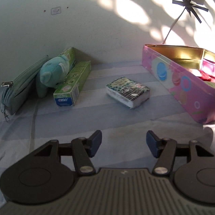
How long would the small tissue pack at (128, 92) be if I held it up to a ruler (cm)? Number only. 8.2
